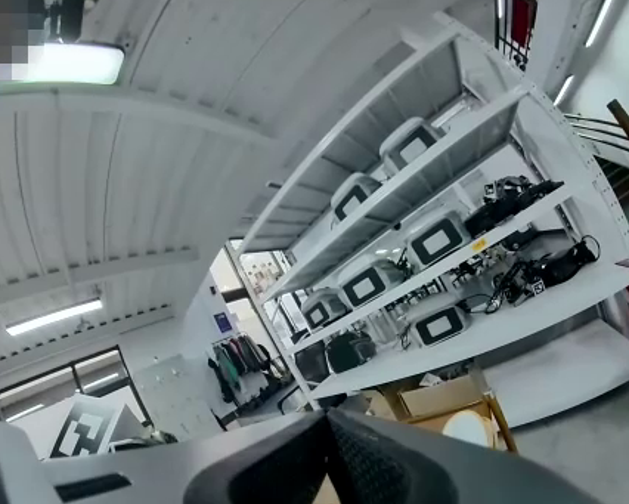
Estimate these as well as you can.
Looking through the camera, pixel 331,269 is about 192 cm away.
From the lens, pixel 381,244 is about 166 cm away.
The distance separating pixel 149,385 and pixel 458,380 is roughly 411 cm.
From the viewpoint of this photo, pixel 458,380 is 82 cm away.
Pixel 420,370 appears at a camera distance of 92 cm.
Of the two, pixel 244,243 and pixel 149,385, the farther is pixel 149,385.
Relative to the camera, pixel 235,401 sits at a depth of 352 cm.
